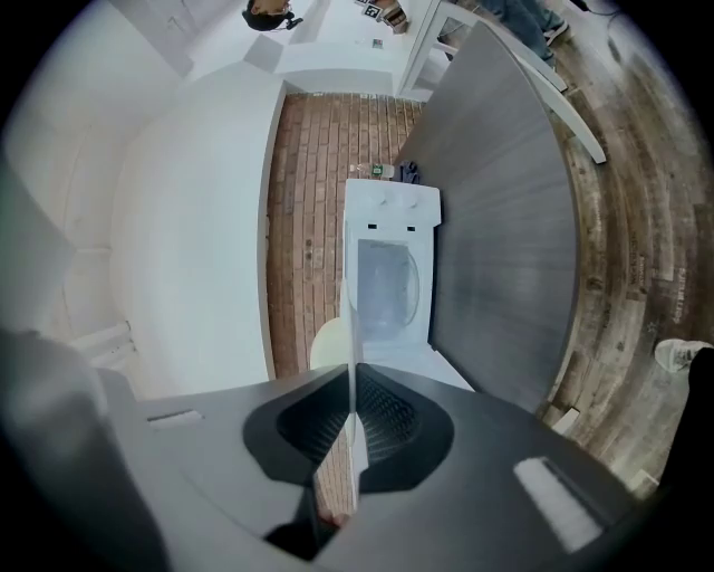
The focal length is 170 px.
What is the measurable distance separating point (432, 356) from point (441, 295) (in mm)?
162

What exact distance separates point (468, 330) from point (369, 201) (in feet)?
1.174

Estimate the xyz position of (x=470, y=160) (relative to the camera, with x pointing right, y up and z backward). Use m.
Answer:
(0.242, 0.266, -0.273)

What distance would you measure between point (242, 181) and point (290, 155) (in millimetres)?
320

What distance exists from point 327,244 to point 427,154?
61.6 cm

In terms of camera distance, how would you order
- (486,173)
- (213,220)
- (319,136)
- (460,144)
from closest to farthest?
(486,173)
(460,144)
(213,220)
(319,136)

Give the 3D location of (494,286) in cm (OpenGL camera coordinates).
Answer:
(24.3, -0.4, -25.0)

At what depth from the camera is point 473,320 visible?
30.0cm

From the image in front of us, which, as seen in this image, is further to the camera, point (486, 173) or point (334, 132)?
point (334, 132)

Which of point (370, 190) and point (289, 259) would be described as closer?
point (370, 190)

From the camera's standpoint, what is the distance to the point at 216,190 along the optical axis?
26.19 inches

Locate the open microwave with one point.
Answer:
(391, 279)

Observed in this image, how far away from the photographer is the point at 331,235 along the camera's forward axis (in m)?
0.872

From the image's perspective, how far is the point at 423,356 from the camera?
39.8cm

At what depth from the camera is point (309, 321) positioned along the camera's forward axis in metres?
0.919

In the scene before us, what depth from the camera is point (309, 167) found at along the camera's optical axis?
32.15 inches

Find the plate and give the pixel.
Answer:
(353, 334)

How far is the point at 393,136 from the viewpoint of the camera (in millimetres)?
819

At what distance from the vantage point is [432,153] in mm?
416
